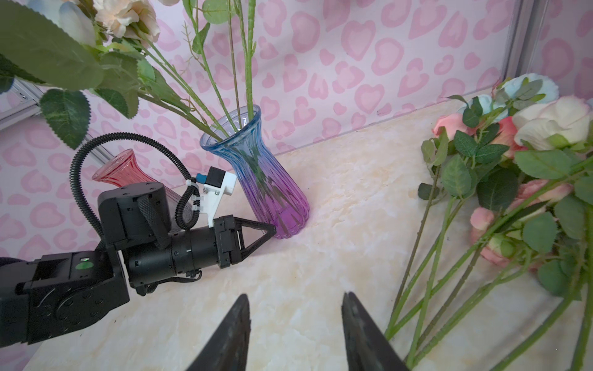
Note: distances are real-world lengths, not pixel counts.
* **measured distance the spot at 259,144 to the spot at 412,345:** 302 mm
* **Euclidean the spot at 69,355–the spot at 494,259:** 773 mm
* **sensor-to-spot at 69,355 distance:** 432 mm
* **nearer the camera, the spot at 259,144 or the spot at 412,345:** the spot at 412,345
* **deeper of the spot at 494,259 and the spot at 323,92:** the spot at 323,92
* **camera depth of the spot at 168,48:** 517 mm
* **depth at the spot at 353,169:** 461 mm
